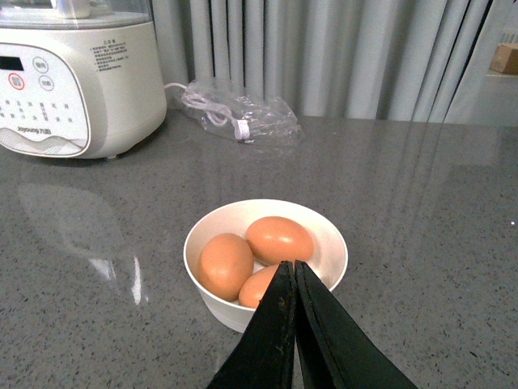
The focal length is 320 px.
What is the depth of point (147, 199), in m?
0.368
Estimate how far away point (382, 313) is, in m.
0.241
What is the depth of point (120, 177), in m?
0.411
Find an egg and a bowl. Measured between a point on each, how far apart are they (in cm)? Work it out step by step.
Egg: pixel (225, 263), depth ≈ 22.6 cm
Bowl: pixel (232, 218), depth ≈ 27.4 cm
Gap across the image ≈ 2.9 cm
Depth gap = 27.4 - 22.6 = 4.8 cm
Distance = √(gap across the image² + depth gap²) = √(2.9² + 4.8²) = 5.6 cm
